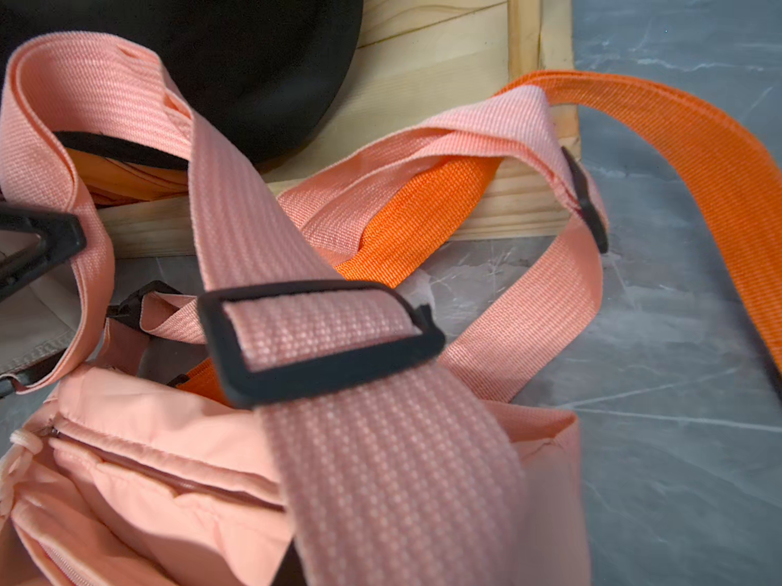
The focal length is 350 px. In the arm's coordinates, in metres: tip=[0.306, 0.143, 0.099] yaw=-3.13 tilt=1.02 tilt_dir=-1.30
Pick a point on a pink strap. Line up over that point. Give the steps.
Pink strap: pixel (447, 515)
Where the gripper would land: (433, 507)
Offset right in the image ≈ 0.028 m
Offset up in the image ≈ -0.002 m
Image right, in the arm's axes = (cos(yaw), sin(yaw)) = (cos(-3.13), sin(-3.13)) = (-1.000, -0.012)
Image up, in the arm's axes = (-sin(yaw), cos(yaw)) = (0.012, -1.000)
Move = offset right × image right + offset up × image up = 0.028 × (-1.000, -0.012) + (-0.002) × (0.012, -1.000) = (-0.028, 0.002) m
New position = tip + move = (0.306, 0.143) + (-0.028, 0.002) = (0.278, 0.145) m
Distance to move = √((-0.028)² + 0.002²) = 0.028 m
Lined up to begin with (within 0.02 m)? 0.028 ≥ 0.02, so no
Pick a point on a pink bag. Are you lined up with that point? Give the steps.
Pink bag: pixel (158, 494)
Where the gripper would land: (433, 507)
Offset right in the image ≈ -0.092 m
Offset up in the image ≈ 0.003 m
Image right, in the arm's axes = (cos(yaw), sin(yaw)) = (cos(-3.13), sin(-3.13)) = (-1.000, -0.012)
Image up, in the arm's axes = (-sin(yaw), cos(yaw)) = (0.012, -1.000)
Move = offset right × image right + offset up × image up = -0.092 × (-1.000, -0.012) + 0.003 × (0.012, -1.000) = (0.092, -0.002) m
New position = tip + move = (0.306, 0.143) + (0.092, -0.002) = (0.398, 0.141) m
Distance to move = √(0.092² + (-0.002)²) = 0.092 m
Lined up (within 0.02 m)? 0.092 ≥ 0.02, so no
